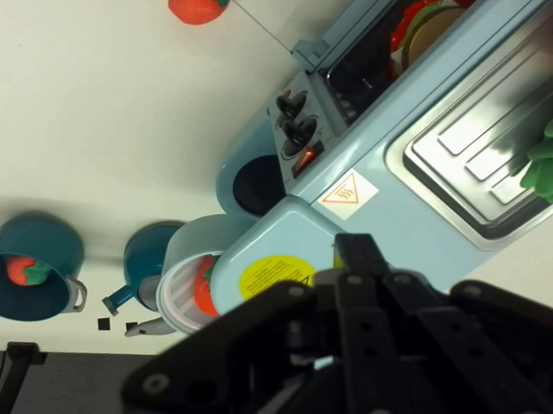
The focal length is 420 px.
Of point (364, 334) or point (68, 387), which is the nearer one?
point (364, 334)

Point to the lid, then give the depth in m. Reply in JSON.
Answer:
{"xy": [300, 229], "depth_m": 0.311}

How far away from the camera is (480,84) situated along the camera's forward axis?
265 millimetres

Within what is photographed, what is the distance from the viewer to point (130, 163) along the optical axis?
50.6 cm

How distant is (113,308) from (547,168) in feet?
1.627

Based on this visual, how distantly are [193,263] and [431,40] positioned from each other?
264 millimetres

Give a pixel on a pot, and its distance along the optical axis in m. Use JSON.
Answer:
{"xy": [41, 237], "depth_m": 0.509}

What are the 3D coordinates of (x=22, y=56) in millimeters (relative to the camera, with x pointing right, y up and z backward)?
(-257, 153, -426)

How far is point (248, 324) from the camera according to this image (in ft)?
0.345

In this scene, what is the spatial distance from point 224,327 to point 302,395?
0.088 feet

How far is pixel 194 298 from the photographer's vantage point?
394 millimetres

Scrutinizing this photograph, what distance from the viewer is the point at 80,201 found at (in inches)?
20.92

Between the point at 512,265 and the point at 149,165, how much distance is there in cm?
57.1

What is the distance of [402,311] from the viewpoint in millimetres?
113

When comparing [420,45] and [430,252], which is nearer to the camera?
[420,45]

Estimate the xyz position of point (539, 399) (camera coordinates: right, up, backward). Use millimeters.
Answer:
(46, -34, -74)

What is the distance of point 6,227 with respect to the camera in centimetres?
51.5

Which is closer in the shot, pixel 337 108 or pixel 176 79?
pixel 337 108

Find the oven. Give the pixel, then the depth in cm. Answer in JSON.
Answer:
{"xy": [411, 236], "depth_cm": 33.4}

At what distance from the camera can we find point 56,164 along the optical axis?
0.498 metres

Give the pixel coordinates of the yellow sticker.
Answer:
(274, 273)
